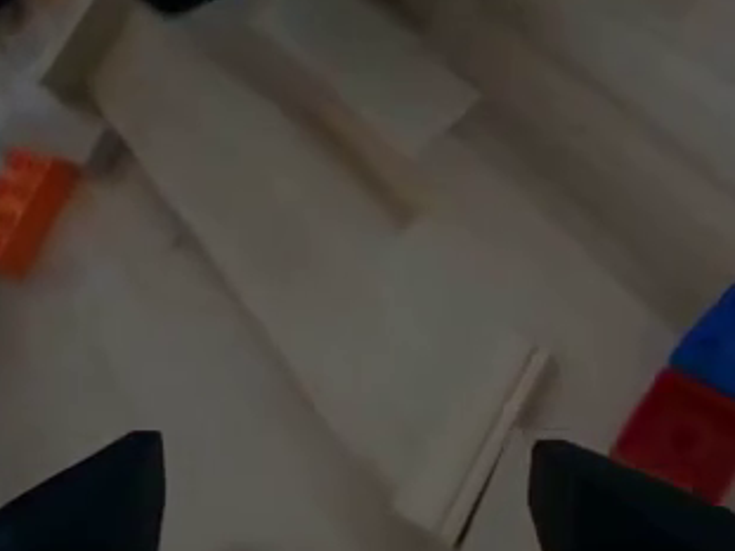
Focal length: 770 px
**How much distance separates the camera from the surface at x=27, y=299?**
roughly 37.2 cm

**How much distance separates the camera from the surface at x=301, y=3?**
roughly 40.0 cm

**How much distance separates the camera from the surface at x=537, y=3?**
roughly 35.2 cm

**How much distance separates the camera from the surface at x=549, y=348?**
roughly 28.1 cm

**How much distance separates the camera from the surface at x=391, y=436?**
roughly 28.3 cm

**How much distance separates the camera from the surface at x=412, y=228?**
roughly 32.0 cm

